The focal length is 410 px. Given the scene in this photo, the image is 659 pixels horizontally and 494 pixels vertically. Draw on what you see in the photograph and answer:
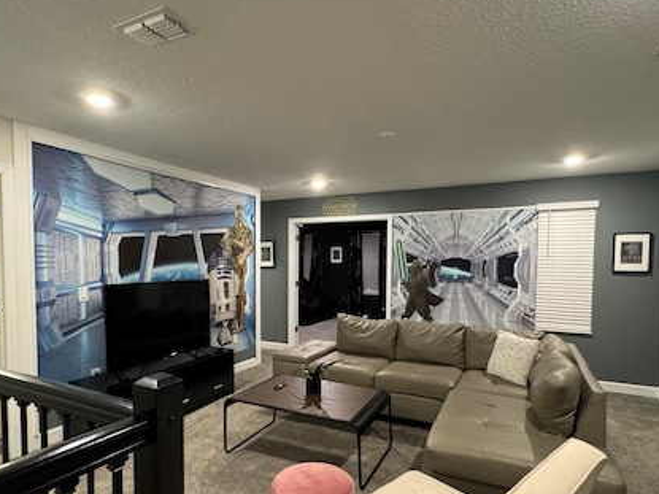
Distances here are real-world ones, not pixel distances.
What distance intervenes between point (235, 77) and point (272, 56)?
322 millimetres

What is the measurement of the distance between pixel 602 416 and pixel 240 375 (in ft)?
12.8

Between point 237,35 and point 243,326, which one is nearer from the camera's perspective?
point 237,35

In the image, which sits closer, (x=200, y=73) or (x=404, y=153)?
(x=200, y=73)

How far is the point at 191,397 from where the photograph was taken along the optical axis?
378 cm

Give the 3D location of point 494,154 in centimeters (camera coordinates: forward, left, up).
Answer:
(405, -153, 84)

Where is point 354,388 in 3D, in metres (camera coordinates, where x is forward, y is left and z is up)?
(3.32, -0.20, -1.18)

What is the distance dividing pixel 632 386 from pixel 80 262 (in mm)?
5839

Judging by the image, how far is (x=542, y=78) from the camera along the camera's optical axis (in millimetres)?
2431

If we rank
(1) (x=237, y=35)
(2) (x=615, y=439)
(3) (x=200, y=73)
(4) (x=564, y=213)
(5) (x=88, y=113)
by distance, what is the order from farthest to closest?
(4) (x=564, y=213) > (2) (x=615, y=439) > (5) (x=88, y=113) > (3) (x=200, y=73) > (1) (x=237, y=35)

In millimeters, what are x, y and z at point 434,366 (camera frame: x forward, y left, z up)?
(3981, -1005, -1180)

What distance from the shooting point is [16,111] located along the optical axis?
2823mm

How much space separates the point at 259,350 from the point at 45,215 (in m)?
3.33

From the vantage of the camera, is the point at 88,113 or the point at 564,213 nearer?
the point at 88,113

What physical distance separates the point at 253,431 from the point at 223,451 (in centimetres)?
42

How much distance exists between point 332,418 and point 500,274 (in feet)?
11.7

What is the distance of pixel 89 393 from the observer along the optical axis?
99cm

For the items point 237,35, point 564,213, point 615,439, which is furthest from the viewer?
point 564,213

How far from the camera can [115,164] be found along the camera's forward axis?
3.81 m

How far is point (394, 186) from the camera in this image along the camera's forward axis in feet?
18.6

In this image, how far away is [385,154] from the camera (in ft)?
13.2

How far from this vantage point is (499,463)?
2193 mm

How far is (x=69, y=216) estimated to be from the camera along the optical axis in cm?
337
